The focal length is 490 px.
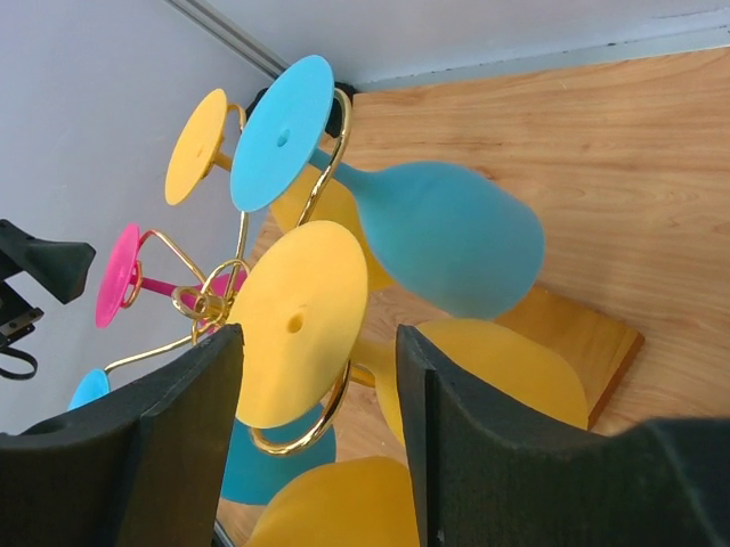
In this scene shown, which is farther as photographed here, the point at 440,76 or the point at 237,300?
the point at 440,76

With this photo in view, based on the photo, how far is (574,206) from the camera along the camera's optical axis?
1.608ft

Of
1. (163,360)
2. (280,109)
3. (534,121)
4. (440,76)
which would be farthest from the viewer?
(163,360)

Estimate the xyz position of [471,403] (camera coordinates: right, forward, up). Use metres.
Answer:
(0.018, 0.085, -0.022)

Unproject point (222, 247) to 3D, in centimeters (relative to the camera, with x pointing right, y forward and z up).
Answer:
(-27.1, 92.2, 4.9)

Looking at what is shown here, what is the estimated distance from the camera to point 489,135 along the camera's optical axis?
1.959 feet

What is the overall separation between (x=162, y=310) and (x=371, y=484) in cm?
69.8

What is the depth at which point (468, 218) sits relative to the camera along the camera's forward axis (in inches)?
10.28

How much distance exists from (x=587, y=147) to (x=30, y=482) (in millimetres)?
543

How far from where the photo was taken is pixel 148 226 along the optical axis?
2.710 ft

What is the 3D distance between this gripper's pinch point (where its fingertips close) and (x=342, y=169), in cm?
11.7

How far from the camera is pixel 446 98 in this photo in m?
0.671

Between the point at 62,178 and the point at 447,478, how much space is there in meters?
0.827

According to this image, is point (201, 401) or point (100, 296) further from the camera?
point (100, 296)

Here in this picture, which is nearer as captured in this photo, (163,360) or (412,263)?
(412,263)

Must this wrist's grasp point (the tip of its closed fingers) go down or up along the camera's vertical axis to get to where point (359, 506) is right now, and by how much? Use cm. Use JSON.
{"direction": "down", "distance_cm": 11.0}

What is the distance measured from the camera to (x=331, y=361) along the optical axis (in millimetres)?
149

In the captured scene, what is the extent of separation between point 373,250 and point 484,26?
0.463m

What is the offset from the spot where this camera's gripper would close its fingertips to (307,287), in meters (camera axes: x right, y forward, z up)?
(-0.006, 0.024, 0.014)

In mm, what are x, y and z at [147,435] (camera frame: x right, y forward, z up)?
(-32, 71, -24)

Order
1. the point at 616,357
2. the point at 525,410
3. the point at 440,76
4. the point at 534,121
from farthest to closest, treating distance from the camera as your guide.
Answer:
the point at 440,76 → the point at 534,121 → the point at 616,357 → the point at 525,410

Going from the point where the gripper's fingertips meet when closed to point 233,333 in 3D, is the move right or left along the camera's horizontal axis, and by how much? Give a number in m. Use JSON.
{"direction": "left", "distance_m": 0.021}

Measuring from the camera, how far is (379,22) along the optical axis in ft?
2.182

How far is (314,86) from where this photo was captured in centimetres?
20.8

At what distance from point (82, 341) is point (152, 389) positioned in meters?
0.834

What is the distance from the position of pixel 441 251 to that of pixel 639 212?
0.278 metres

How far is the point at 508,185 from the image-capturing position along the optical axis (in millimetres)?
553
